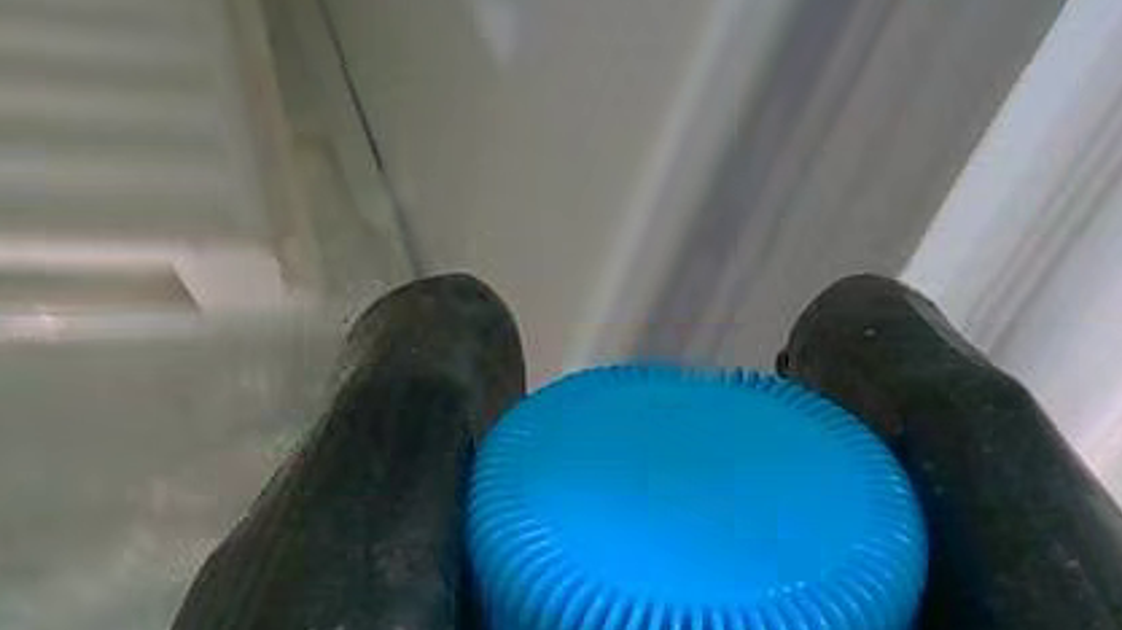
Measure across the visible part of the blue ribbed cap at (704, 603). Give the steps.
Physical size ≈ 2.7 cm
Opposite edges: (474, 603), (916, 603)
Apparent size = 916 - 474 = 442 px
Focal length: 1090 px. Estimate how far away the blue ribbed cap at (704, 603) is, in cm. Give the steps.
Distance from the camera = focal length · physical size / apparent size = 1090 · 2.7 / 442 = 6.7 cm
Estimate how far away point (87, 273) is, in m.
0.282
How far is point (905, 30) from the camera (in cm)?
16.5
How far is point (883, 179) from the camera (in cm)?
16.8
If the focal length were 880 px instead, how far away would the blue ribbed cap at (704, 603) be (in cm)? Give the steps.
Distance from the camera = focal length · physical size / apparent size = 880 · 2.7 / 442 = 5.4 cm
